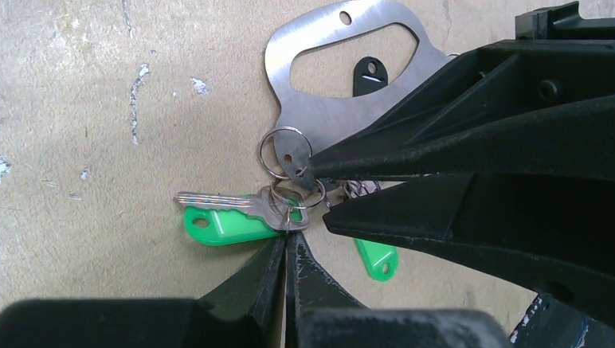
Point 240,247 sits 14.1 cm from the camera.
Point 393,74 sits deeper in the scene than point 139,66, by 7.5 cm.
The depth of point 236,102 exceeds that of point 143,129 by 2.1 cm.
